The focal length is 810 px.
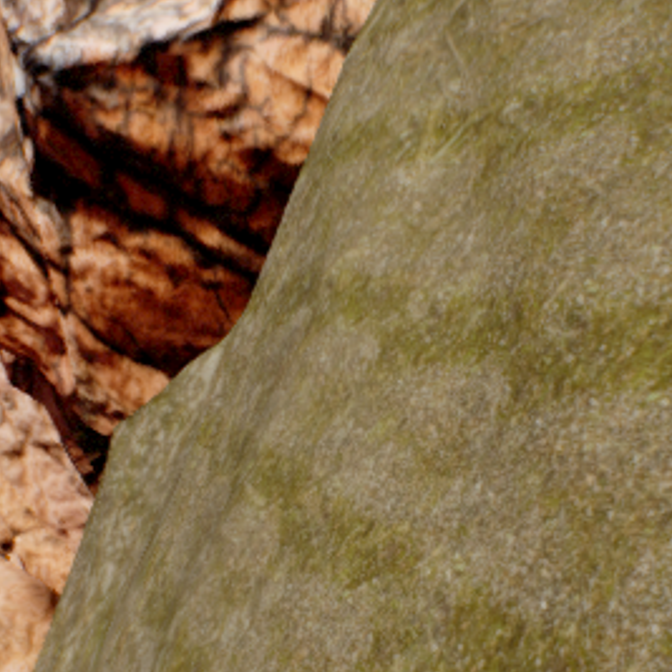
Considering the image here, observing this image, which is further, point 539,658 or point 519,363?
point 519,363

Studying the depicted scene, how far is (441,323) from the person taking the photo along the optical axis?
10.9m

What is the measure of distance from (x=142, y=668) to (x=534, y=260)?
10080 mm

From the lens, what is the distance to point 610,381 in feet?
24.2

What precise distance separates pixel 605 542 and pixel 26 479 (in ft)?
226

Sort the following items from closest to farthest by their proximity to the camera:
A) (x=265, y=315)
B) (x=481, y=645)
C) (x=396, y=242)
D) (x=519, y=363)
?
(x=481, y=645)
(x=519, y=363)
(x=396, y=242)
(x=265, y=315)

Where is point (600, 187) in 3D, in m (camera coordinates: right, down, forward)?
(2.96, -1.57, 9.43)

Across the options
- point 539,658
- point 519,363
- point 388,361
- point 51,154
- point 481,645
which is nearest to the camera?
point 539,658

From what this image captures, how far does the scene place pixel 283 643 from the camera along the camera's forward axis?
9585mm

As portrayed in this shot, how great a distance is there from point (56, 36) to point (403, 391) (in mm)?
18172

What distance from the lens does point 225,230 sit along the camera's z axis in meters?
24.6

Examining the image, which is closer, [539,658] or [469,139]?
[539,658]

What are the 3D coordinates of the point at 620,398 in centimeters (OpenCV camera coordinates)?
(253, 60, 712)

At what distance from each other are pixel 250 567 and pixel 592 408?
6028 mm

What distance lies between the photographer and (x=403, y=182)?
13.8 meters

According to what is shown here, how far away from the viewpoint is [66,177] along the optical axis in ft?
85.2

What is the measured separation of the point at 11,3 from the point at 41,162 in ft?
13.8

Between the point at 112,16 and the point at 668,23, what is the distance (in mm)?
17413

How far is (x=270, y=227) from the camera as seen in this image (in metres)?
23.9

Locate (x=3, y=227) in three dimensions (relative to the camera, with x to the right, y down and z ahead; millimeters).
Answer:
(-11917, -3582, 30401)

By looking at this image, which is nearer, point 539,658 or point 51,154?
point 539,658

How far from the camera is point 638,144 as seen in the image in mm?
9304

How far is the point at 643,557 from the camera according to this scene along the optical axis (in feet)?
19.1
